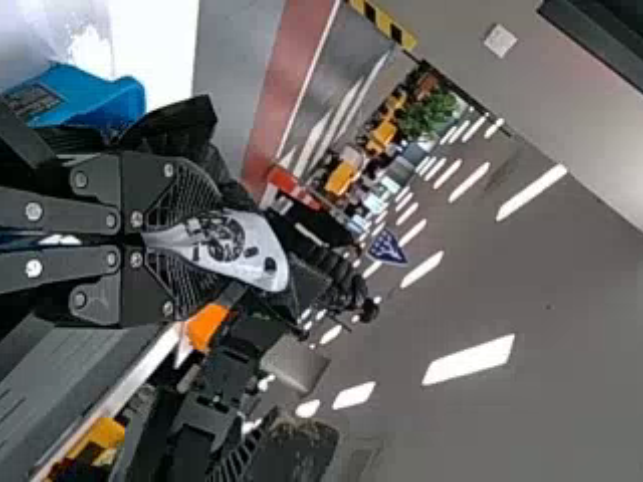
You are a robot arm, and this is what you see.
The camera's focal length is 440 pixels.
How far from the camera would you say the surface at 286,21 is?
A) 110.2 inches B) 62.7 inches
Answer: A) 110.2 inches
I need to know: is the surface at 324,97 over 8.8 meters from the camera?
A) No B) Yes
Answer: A) No
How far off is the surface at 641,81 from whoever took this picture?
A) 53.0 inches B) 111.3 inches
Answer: A) 53.0 inches
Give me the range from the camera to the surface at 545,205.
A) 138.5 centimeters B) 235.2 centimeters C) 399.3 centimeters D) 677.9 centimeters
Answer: C) 399.3 centimeters
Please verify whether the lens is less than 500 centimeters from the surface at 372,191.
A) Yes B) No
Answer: B) No
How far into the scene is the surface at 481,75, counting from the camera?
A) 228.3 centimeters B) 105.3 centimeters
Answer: A) 228.3 centimeters
